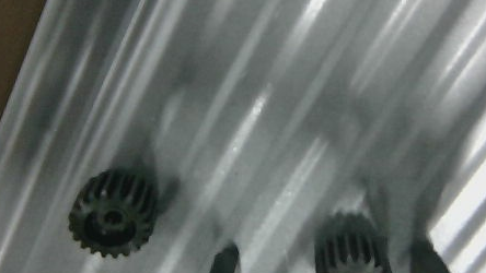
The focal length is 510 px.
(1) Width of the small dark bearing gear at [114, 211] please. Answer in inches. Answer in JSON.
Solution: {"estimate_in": 0.8}
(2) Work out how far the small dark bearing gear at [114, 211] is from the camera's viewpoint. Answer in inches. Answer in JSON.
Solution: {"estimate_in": 5.4}
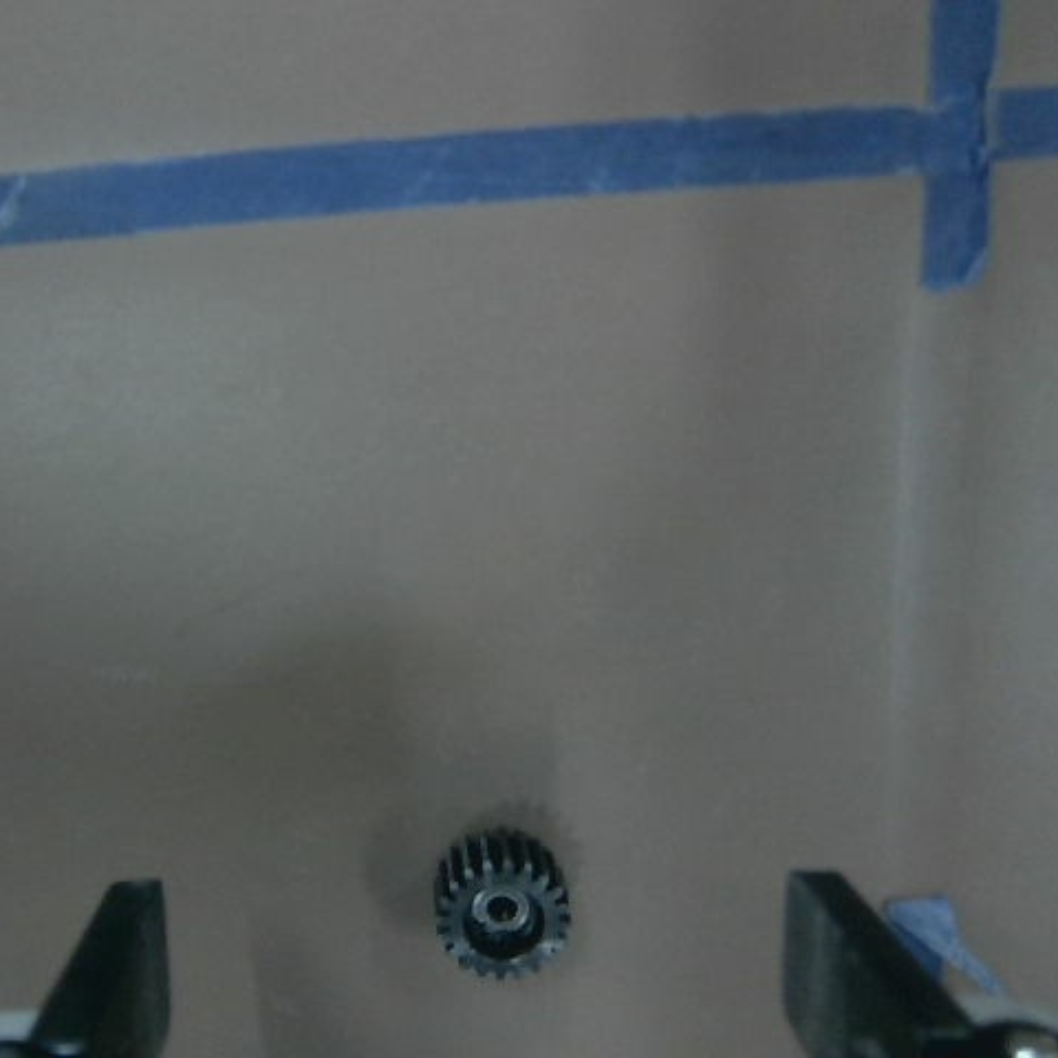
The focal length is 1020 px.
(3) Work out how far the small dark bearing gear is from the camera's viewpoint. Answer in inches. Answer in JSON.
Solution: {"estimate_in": 6.6}
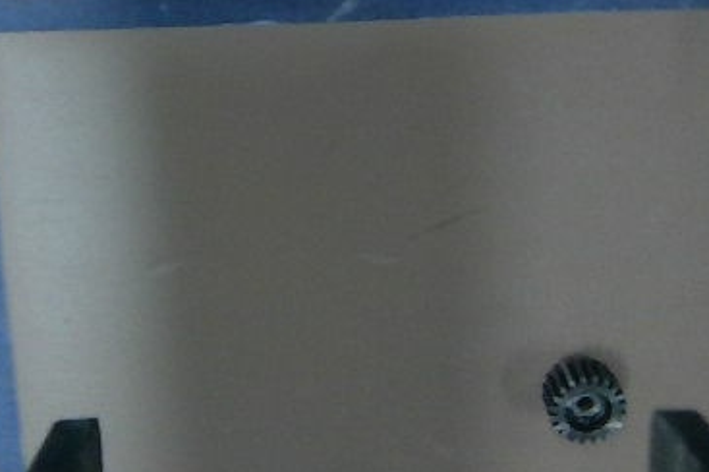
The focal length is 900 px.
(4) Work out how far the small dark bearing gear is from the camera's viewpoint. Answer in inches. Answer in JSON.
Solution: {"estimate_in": 10.2}
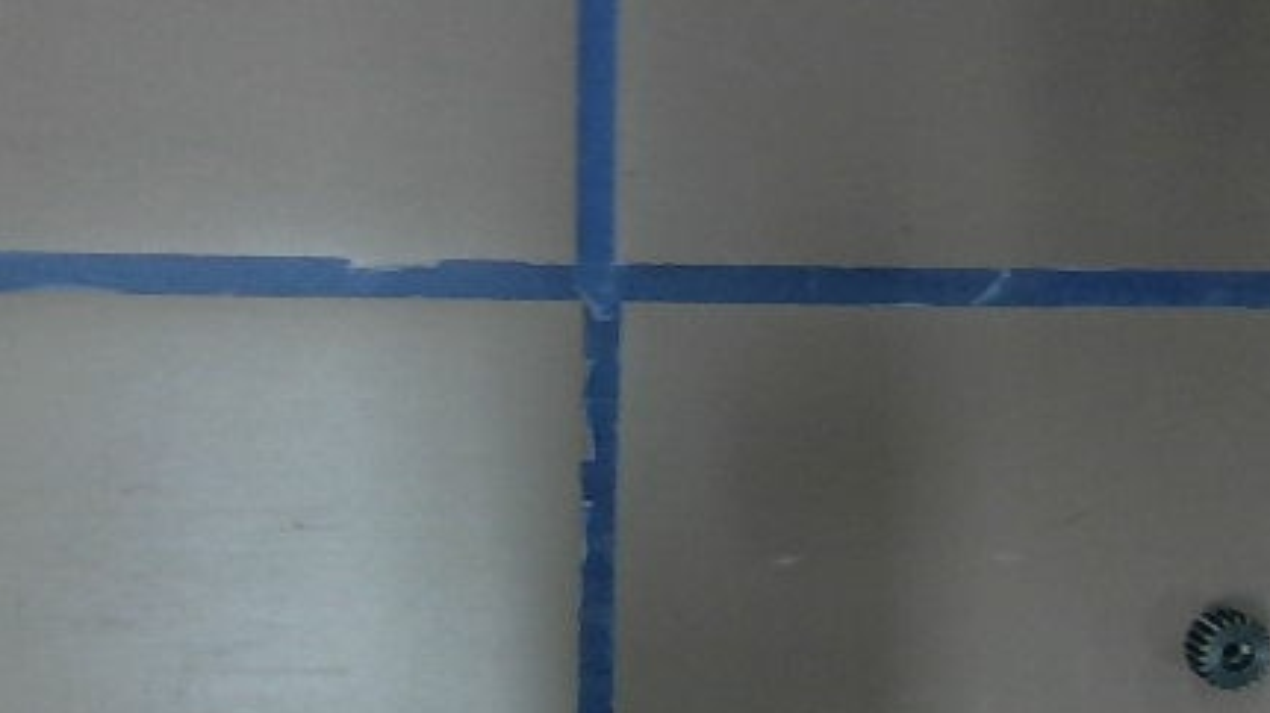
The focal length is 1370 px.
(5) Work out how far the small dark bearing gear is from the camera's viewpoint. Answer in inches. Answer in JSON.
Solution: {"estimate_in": 15.2}
